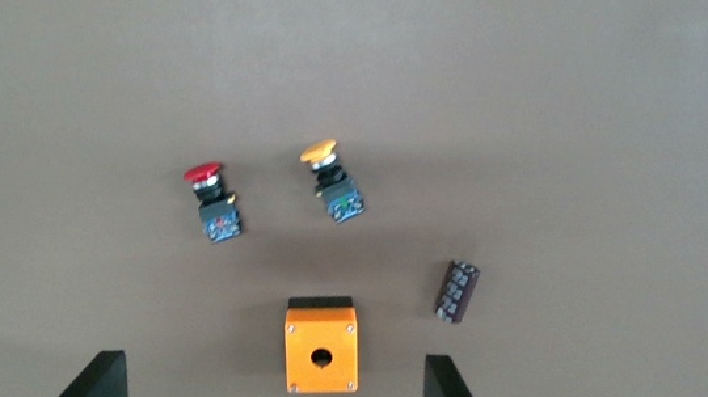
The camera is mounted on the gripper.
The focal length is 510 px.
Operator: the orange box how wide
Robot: 2.8 inches.
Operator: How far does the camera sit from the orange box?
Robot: 19.8 inches.
